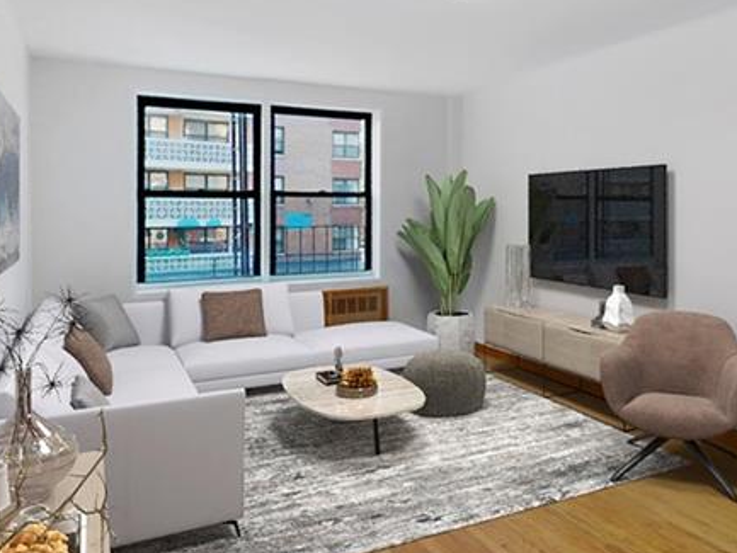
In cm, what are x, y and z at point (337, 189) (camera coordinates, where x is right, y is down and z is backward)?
(-24, -86, -646)

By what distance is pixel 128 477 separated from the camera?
281cm

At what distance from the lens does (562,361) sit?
4.52 m

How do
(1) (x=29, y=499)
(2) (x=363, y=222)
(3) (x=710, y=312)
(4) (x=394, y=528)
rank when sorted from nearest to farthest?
(1) (x=29, y=499) < (4) (x=394, y=528) < (3) (x=710, y=312) < (2) (x=363, y=222)

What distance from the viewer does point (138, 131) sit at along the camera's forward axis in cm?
577

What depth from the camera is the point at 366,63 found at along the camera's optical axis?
16.8ft

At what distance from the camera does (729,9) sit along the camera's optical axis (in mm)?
3408

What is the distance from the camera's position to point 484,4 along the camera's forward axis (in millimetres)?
3530

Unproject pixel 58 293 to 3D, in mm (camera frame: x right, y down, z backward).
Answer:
(-2272, 84, -5532)

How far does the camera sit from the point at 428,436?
4074mm

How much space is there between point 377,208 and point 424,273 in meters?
0.81

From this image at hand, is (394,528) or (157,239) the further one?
(157,239)

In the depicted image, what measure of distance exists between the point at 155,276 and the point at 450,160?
9.51 ft

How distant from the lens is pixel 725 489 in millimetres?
3099

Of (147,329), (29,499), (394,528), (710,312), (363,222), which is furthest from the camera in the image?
(363,222)

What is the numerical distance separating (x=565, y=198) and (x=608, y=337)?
123 cm

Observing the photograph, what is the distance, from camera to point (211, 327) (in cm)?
537

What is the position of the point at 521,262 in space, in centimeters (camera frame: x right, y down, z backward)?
(130, -13, -543)

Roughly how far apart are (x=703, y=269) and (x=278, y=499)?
267 cm

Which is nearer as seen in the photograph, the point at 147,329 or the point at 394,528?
the point at 394,528

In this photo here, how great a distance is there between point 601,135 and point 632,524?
2.71 meters

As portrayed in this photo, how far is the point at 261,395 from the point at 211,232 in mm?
1731

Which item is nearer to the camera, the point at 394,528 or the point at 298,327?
the point at 394,528
